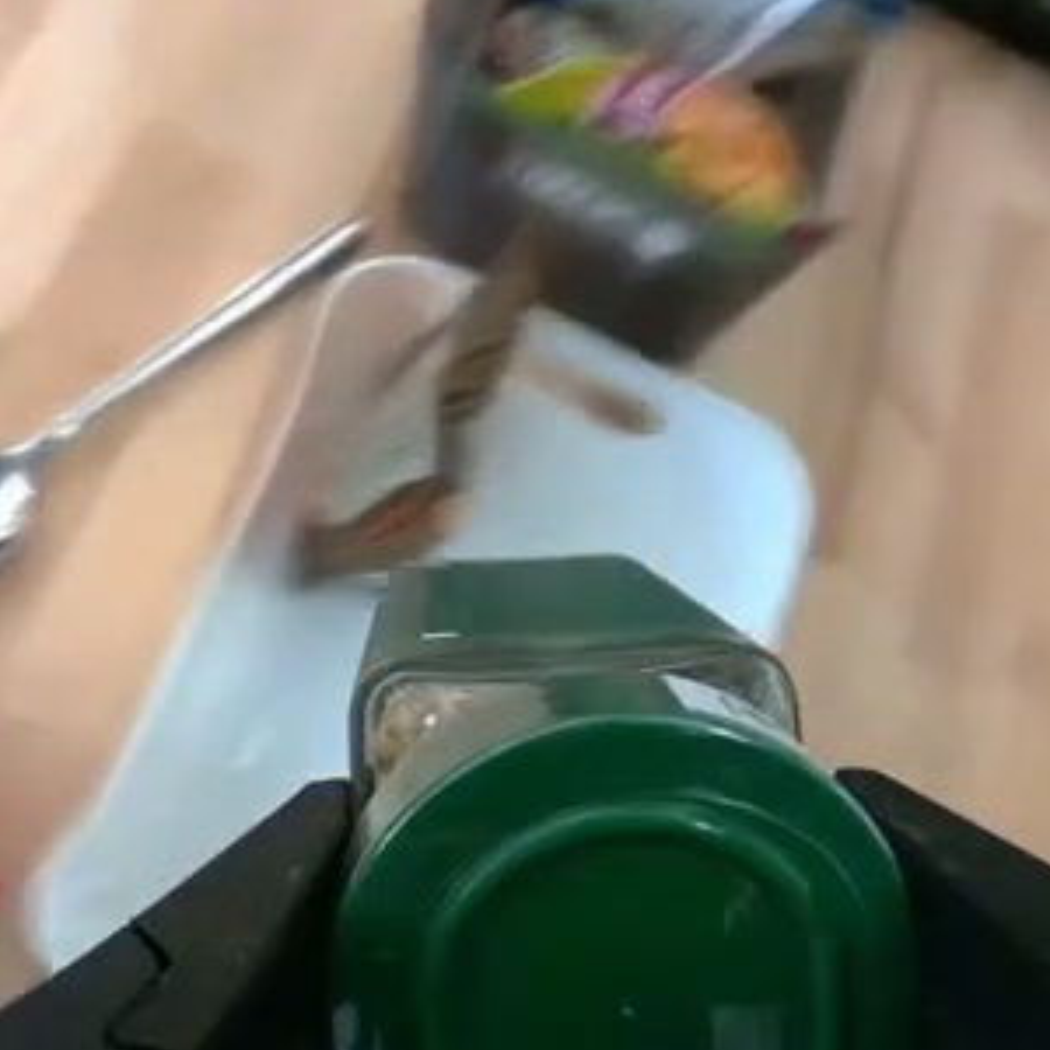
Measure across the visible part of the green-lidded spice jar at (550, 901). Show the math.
Real size ≈ 4.1 cm
Opposite edges: (344, 901), (904, 901)
Apparent size = 904 − 344 = 560 px
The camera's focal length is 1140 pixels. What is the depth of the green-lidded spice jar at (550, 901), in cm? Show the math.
Depth = focal length × real size / apparent size = 1140 × 4.1 / 560 = 8.3 cm
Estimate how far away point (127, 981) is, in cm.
6.7
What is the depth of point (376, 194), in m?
0.393
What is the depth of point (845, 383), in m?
0.422
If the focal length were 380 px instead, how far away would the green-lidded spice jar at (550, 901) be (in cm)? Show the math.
Depth = focal length × real size / apparent size = 380 × 4.1 / 560 = 2.8 cm
